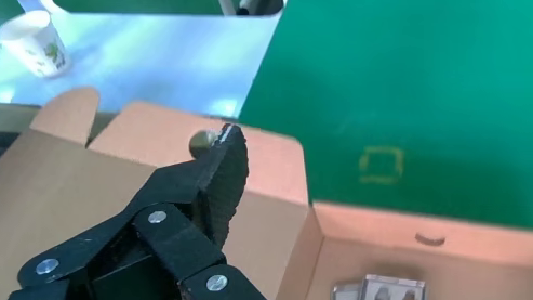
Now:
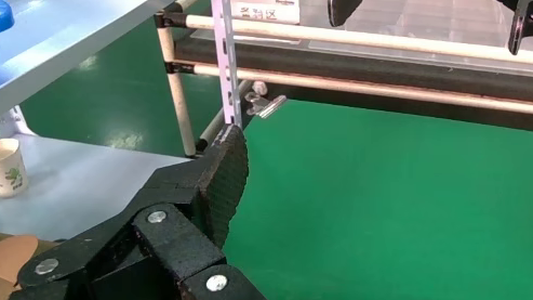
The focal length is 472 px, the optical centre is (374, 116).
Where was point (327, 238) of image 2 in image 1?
[432, 70]
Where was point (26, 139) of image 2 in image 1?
[56, 17]
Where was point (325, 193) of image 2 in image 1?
[418, 22]
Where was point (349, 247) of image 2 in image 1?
[462, 77]
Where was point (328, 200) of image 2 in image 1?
[423, 30]
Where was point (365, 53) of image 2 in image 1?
out of view
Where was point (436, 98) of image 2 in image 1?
out of view
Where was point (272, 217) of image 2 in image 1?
[362, 53]
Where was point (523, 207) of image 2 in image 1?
out of view
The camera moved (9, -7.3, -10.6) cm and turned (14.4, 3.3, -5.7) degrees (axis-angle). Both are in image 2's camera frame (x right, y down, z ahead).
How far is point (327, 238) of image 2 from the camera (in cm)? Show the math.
In image 1: (432, 70)
Lens distortion: small
Without the rotation = (432, 70) rotated by (-14.4, -3.3, 5.7) degrees = (403, 194)
Parallax in x = 403 − 327 = 76 px
Pixels from centre = 403 − 374 = 29 px
Depth = (focal length × move right − pixels from centre × move ahead) / parallax = (472 × 9 − 29 × (-10.6)) / 76 = (4248 − (-307.4)) / 76 = 4555.4 / 76 = 59.9 cm
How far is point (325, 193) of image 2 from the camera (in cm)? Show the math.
In image 1: (418, 22)
Lens distortion: small
Without the rotation = (418, 22) rotated by (-14.4, -3.3, 5.7) degrees = (393, 145)
Parallax in x = 393 − 325 = 68 px
Pixels from centre = 393 − 374 = 19 px
Depth = (focal length × move right − pixels from centre × move ahead) / parallax = (472 × 9 − 19 × (-10.6)) / 68 = (4248 − (-201.4)) / 68 = 4449.4 / 68 = 65.4 cm
